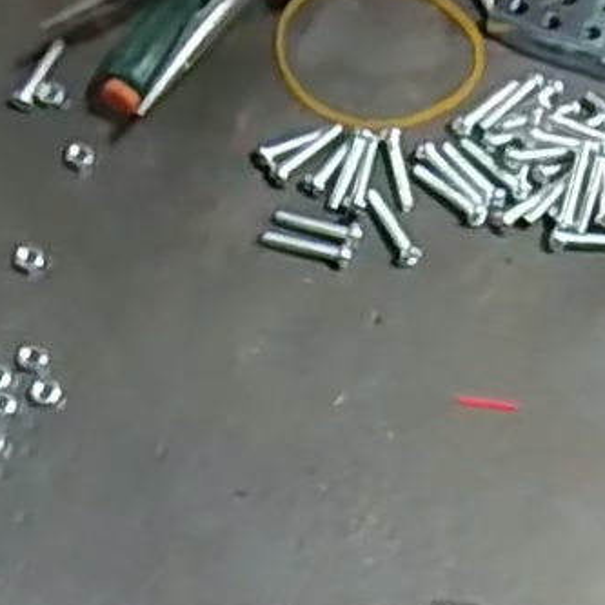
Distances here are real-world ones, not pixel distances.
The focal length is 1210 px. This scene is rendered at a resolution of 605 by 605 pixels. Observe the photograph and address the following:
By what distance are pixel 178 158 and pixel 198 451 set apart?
3.23 inches

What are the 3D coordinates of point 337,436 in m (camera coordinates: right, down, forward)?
(0.008, 0.033, 0.292)

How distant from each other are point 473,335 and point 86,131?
117 millimetres

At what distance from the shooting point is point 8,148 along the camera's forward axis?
329 mm

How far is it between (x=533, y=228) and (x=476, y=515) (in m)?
0.08

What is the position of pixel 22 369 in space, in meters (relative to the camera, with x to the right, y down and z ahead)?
(-0.068, 0.017, 0.301)

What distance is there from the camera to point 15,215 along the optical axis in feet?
1.05

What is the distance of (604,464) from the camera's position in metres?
0.29

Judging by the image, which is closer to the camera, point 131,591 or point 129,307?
point 131,591

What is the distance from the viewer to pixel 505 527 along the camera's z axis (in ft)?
0.92

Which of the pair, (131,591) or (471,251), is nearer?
(131,591)

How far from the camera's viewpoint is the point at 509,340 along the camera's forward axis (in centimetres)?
30.2

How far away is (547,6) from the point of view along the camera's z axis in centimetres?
33.2

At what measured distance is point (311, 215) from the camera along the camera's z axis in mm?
316

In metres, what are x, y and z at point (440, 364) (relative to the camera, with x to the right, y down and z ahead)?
(0.035, 0.015, 0.299)

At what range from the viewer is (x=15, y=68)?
339 millimetres

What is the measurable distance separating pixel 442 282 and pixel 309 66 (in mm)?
73

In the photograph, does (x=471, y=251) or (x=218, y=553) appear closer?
(x=218, y=553)

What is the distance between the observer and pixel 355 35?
0.34 meters

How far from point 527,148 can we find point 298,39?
72 mm

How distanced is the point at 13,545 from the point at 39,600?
0.01 m
